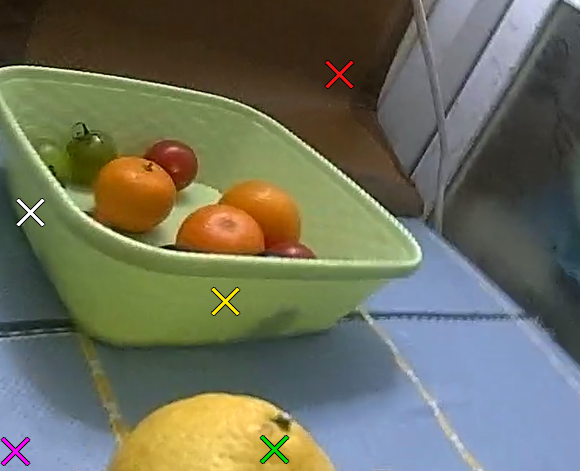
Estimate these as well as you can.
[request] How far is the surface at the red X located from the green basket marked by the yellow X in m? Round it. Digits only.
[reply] 0.42
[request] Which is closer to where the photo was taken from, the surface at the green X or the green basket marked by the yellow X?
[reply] surface at the green X
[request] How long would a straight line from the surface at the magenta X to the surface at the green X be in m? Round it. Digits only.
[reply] 0.09
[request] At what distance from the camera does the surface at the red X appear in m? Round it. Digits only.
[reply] 0.61
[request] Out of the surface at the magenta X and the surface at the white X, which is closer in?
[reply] surface at the magenta X
